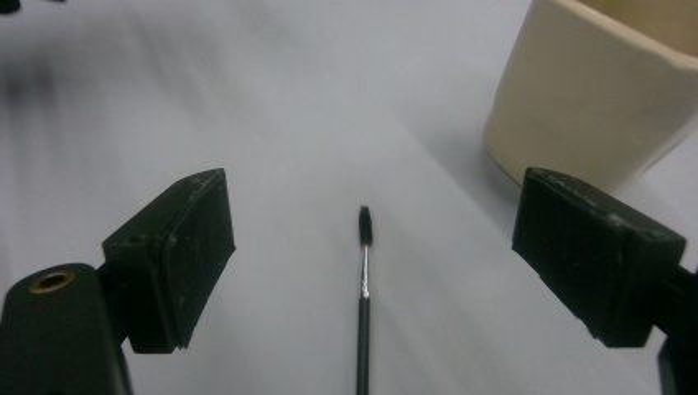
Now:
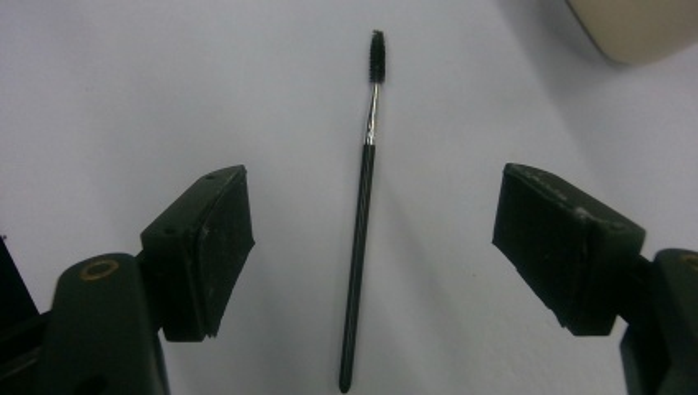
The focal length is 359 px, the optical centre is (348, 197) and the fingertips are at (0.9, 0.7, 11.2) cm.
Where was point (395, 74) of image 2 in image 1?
[382, 238]
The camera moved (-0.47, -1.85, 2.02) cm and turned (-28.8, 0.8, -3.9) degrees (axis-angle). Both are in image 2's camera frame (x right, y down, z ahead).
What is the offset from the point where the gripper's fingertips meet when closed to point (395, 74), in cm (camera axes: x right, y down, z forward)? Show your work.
Same point in image 1: (382, 238)
Lens distortion: small
With the camera's turn undone = (382, 238) rotated by (28.8, -0.8, 3.9) degrees = (383, 52)
Disparity in y = 52 − 74 = -22 px
Pixels from centre = 52 − 197 = -145 px
Depth = (focal length × move down − pixels from centre × move ahead) ÷ disparity = (359 × (-1.85) − (-145) × 2.02) ÷ (-22) = (-664.15 − (-292.9)) ÷ (-22) = -371.25 ÷ (-22) = 16.9 cm
Right of the camera = (x − centre x) × depth ÷ focal length = (395 − 348) × 16.9 ÷ 359 = 2.2 cm
Down from the camera = (y − centre y) × depth ÷ focal length = (74 − 197) × 16.9 ÷ 359 = -5.8 cm
Offset = (right, down, depth) − fingertips = (2.2, -5.8, 16.9) − (0.9, 0.7, 11.2) = (1.3, -6.5, 5.7) cm
Between the fingers? no
